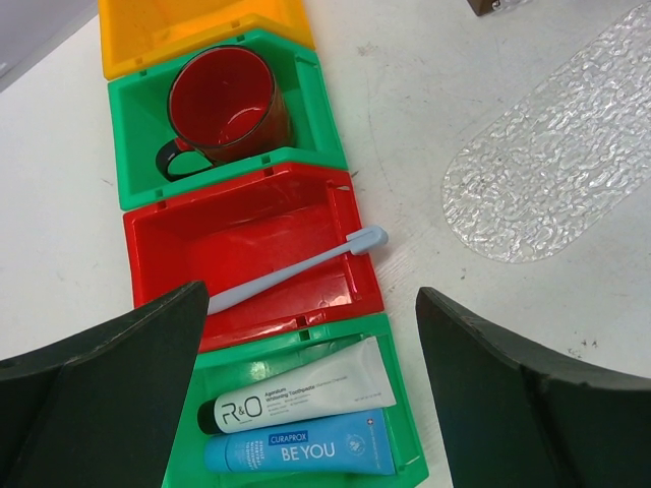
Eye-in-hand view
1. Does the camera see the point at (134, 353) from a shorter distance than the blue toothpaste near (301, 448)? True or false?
True
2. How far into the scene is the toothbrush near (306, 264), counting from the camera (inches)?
Roughly 12.5 inches from the viewpoint.
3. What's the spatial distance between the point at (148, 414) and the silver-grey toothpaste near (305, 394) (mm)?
Estimated: 206 millimetres.
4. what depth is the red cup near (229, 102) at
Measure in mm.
Close to 364 millimetres.
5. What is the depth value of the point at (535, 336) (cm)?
Estimated at 31.4 centimetres.
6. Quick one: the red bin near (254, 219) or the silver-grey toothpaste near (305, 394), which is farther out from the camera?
It's the red bin.
